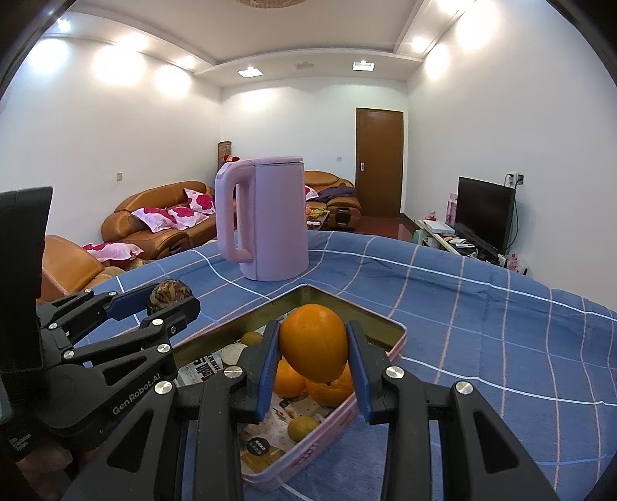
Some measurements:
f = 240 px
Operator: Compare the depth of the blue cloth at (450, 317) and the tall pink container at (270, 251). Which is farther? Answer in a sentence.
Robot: Of the blue cloth at (450, 317) and the tall pink container at (270, 251), the more remote from the camera is the tall pink container.
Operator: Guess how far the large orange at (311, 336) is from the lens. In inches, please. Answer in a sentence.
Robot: The camera sees the large orange at (311, 336) at a depth of 4.0 in.
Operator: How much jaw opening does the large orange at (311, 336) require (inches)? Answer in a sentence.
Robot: Width-wise, the large orange at (311, 336) comes in at 1.2 in.
